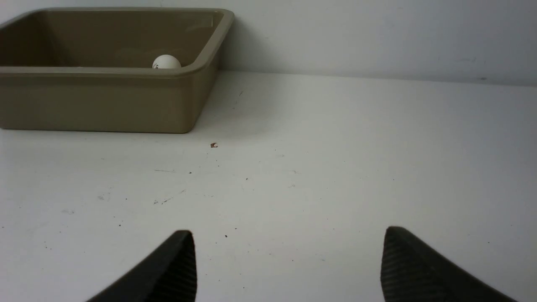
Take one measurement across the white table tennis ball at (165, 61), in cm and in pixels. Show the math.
Actual size ~ 3.4 cm
Edges: (154, 61), (178, 61)
Size in the image = 178 - 154 = 24 px
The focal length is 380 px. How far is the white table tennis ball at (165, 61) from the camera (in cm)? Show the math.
Depth = focal length * actual size / size in the image = 380 * 3.4 / 24 = 53.8 cm
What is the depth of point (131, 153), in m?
0.421
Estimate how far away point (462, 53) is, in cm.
53.2
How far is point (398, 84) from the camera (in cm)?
54.5
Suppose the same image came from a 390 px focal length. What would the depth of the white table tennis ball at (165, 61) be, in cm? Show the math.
Depth = focal length * actual size / size in the image = 390 * 3.4 / 24 = 55.2 cm
